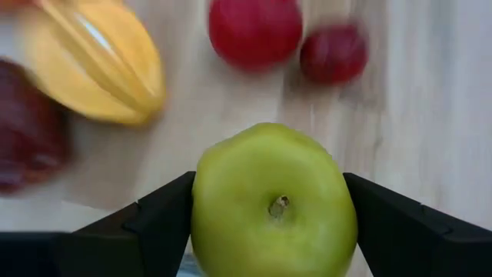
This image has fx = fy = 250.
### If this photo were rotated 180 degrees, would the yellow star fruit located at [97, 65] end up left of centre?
No.

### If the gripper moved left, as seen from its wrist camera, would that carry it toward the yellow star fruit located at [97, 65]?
Yes.

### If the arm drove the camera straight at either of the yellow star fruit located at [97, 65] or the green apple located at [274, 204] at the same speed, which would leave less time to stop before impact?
The green apple.

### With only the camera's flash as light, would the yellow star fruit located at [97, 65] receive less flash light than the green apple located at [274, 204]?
Yes.

